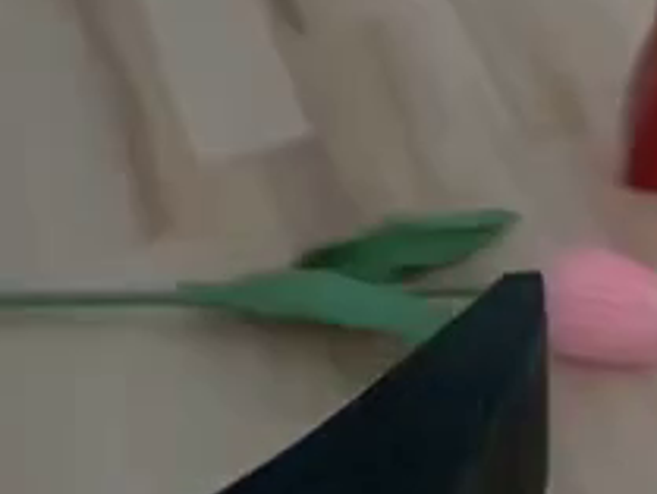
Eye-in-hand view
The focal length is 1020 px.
[INFO] the spot at [36, 199] z-depth: 14.3 inches.
[INFO] camera-to-spot at [407, 347] distance: 12.9 inches.
[INFO] spatial distance the spot at [183, 394] to the spot at [36, 199]: 3.5 inches.
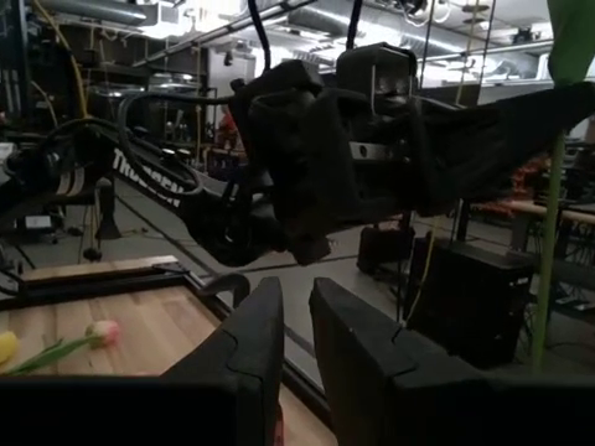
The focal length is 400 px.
[INFO] the spot at [454, 259] z-depth: 89.4 inches.
[INFO] camera-to-spot at [383, 404] distance: 2.4 inches.
[INFO] spatial distance the spot at [34, 363] to the spot at [339, 345]: 20.8 inches.
